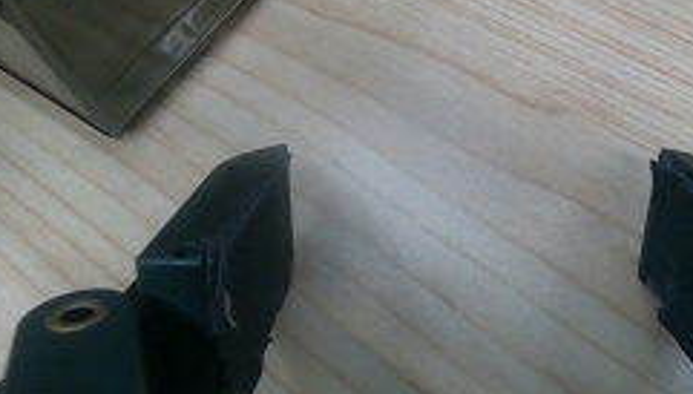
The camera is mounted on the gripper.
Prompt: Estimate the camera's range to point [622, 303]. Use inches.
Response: 4.0 inches.

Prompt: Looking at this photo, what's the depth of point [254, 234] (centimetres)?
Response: 7.7 centimetres.

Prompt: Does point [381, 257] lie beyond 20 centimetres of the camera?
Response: No.

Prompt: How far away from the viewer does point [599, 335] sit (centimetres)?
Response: 9.9 centimetres.

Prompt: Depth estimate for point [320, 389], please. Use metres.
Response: 0.100 metres.

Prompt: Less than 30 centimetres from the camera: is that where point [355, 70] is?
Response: Yes.

